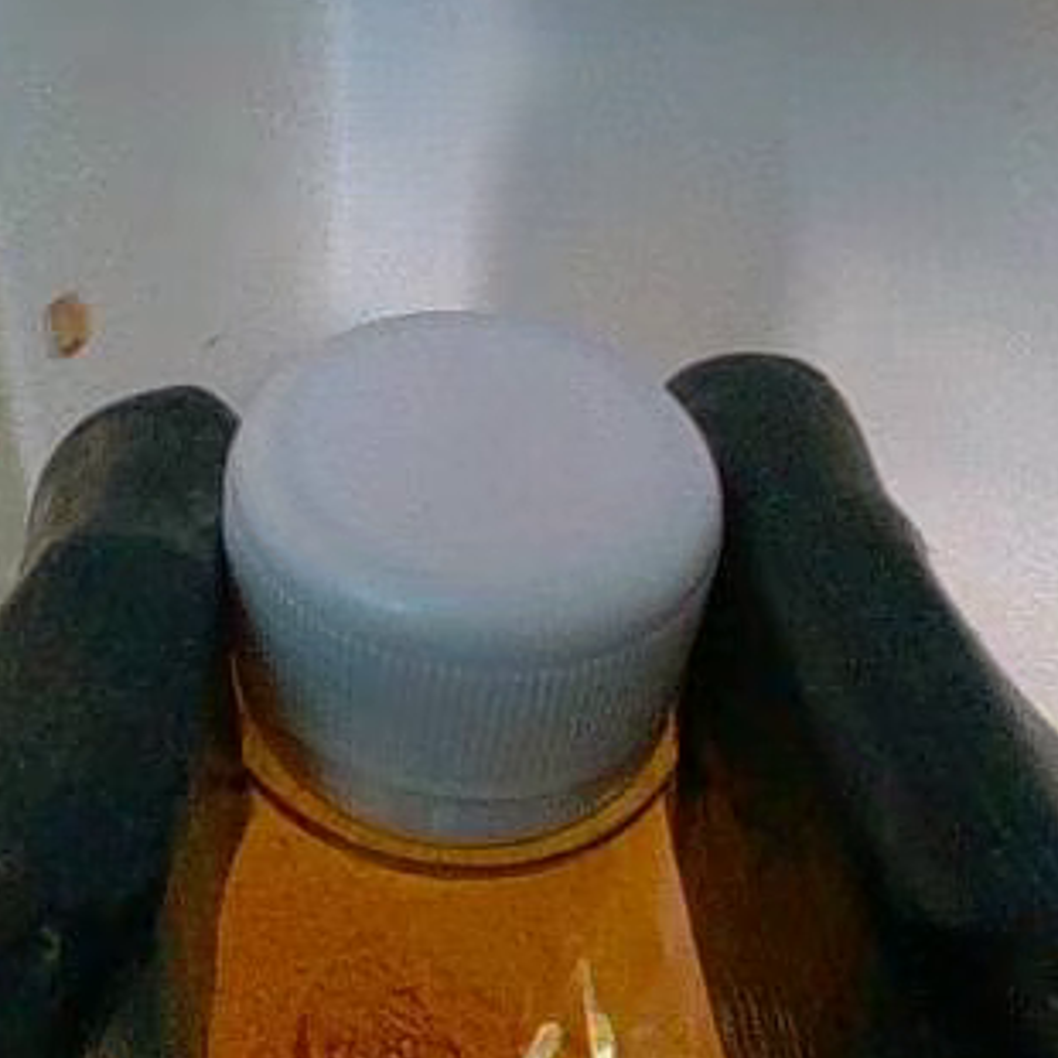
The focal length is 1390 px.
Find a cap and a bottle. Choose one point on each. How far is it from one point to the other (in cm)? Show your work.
Cap: pixel (472, 551), depth ≈ 7.1 cm
Bottle: pixel (459, 1025), depth ≈ 9.0 cm
Difference in the image plane ≈ 3.3 cm
Depth difference = 9.0 − 7.1 = 1.9 cm
Distance = √(difference in the image plane² + depth difference²) = √(3.3² + 1.9²) = 3.8 cm
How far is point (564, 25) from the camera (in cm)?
23.0
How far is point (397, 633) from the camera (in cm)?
6.9
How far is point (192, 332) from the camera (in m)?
0.282
